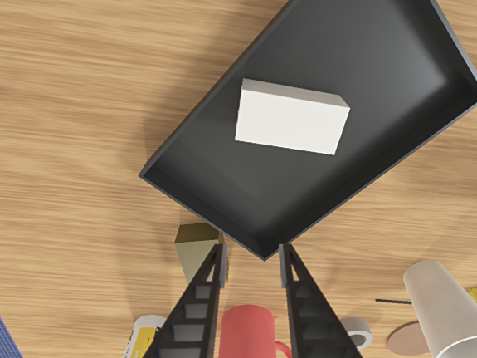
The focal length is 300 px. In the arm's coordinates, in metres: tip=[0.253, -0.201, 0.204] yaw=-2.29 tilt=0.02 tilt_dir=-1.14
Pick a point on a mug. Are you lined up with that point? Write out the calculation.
Mug: pixel (249, 348)
Spot straight below the gripper: (252, 137)
Gap right in the picture ≈ -0.003 m
Gap up in the picture ≈ -0.234 m
Picture right, in the arm's axes = (cos(yaw), sin(yaw)) = (cos(-2.29), sin(-2.29)) = (-0.659, -0.752)
Picture up, in the arm's axes = (-sin(yaw), cos(yaw)) = (0.752, -0.659)
Move = gap right · picture right + gap up · picture up = -0.003 · (-0.659, -0.752) + (-0.234) · (0.752, -0.659) = (-0.174, 0.156) m
Goal = tip + move = (0.253, -0.201) + (-0.174, 0.156) = (0.079, -0.045) m
Length of the move = √((-0.174)² + 0.156²) = 0.234 m
Lined up (within 0.02 m)? 0.234 ≥ 0.02, so no
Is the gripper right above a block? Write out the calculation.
Block: pixel (290, 117)
Spot straight below the gripper: (252, 137)
Gap right in the picture ≈ 0.028 m
Gap up in the picture ≈ 0.031 m
Picture right, in the arm's axes = (cos(yaw), sin(yaw)) = (cos(-2.29), sin(-2.29)) = (-0.659, -0.752)
Picture up, in the arm's axes = (-sin(yaw), cos(yaw)) = (0.752, -0.659)
Move = gap right · picture right + gap up · picture up = 0.028 · (-0.659, -0.752) + 0.031 · (0.752, -0.659) = (0.005, -0.041) m
Goal = tip + move = (0.253, -0.201) + (0.005, -0.041) = (0.258, -0.242) m
Length of the move = √(0.005² + (-0.041)²) = 0.041 m
Lined up (within 0.02 m)? 0.041 ≥ 0.02, so no
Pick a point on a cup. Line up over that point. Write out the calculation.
Cup: pixel (453, 321)
Spot straight below the gripper: (252, 137)
Gap right in the picture ≈ 0.191 m
Gap up in the picture ≈ -0.153 m
Picture right, in the arm's axes = (cos(yaw), sin(yaw)) = (cos(-2.29), sin(-2.29)) = (-0.659, -0.752)
Picture up, in the arm's axes = (-sin(yaw), cos(yaw)) = (0.752, -0.659)
Move = gap right · picture right + gap up · picture up = 0.191 · (-0.659, -0.752) + (-0.153) · (0.752, -0.659) = (-0.241, -0.043) m
Goal = tip + move = (0.253, -0.201) + (-0.241, -0.043) = (0.012, -0.244) m
Length of the move = √((-0.241)² + (-0.043)²) = 0.245 m
Lined up before moving (within 0.02 m)? 0.245 ≥ 0.02, so no
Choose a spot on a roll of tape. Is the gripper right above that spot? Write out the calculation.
Roll of tape: pixel (358, 328)
Spot straight below the gripper: (252, 137)
Gap right in the picture ≈ 0.142 m
Gap up in the picture ≈ -0.267 m
Picture right, in the arm's axes = (cos(yaw), sin(yaw)) = (cos(-2.29), sin(-2.29)) = (-0.659, -0.752)
Picture up, in the arm's axes = (-sin(yaw), cos(yaw)) = (0.752, -0.659)
Move = gap right · picture right + gap up · picture up = 0.142 · (-0.659, -0.752) + (-0.267) · (0.752, -0.659) = (-0.294, 0.069) m
Goal = tip + move = (0.253, -0.201) + (-0.294, 0.069) = (-0.041, -0.132) m
Length of the move = √((-0.294)² + 0.069²) = 0.302 m
Lined up (within 0.02 m)? 0.302 ≥ 0.02, so no
